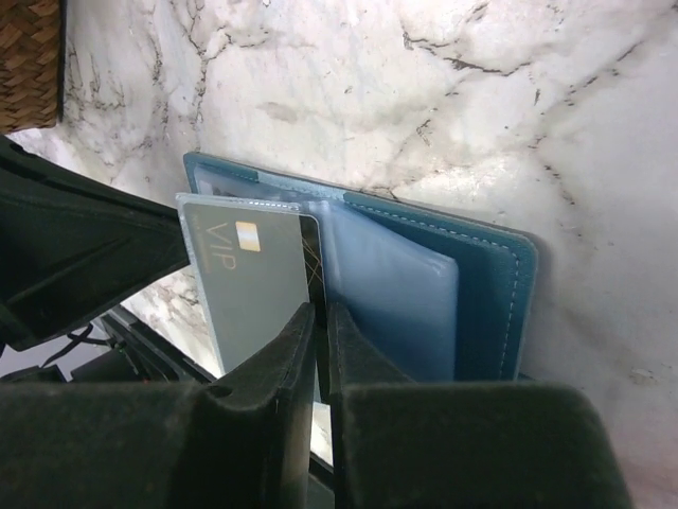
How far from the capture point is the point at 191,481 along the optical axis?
3.3 centimetres

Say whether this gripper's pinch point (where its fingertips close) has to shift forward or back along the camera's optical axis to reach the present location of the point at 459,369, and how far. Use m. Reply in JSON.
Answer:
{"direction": "back", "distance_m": 0.031}

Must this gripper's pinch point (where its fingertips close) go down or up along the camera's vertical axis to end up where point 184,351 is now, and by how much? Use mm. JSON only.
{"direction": "down", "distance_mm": 56}

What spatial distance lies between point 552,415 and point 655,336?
6.9cm

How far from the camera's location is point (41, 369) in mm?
409

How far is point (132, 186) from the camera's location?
26.0 centimetres

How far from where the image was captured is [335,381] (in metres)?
0.081

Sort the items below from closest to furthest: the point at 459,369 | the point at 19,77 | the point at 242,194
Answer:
the point at 459,369, the point at 242,194, the point at 19,77

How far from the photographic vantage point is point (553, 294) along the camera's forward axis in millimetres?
94

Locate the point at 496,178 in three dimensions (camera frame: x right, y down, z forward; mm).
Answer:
(34, -17, 93)

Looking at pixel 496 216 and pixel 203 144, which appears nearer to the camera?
pixel 496 216

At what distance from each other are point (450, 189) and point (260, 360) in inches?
2.38

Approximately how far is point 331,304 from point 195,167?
0.307 ft

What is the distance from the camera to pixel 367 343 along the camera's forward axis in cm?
10.2

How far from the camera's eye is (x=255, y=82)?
0.136 metres

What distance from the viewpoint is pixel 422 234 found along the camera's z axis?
110 millimetres

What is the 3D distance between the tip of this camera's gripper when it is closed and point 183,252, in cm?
7.9

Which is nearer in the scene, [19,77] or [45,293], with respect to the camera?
[45,293]

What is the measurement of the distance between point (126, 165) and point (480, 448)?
0.272 meters

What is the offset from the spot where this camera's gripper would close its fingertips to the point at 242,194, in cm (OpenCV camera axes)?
(-3.2, -4.4, 1.1)

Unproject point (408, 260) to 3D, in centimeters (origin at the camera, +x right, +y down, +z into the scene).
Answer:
(1.7, 0.1, 10.9)

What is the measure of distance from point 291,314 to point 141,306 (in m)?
0.274

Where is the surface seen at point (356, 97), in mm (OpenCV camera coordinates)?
(4, -42, 110)

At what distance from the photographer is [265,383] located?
0.078 metres

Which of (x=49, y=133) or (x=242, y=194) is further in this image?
(x=49, y=133)

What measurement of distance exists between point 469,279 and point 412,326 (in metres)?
0.022

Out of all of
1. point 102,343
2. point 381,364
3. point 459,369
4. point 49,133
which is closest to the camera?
point 381,364
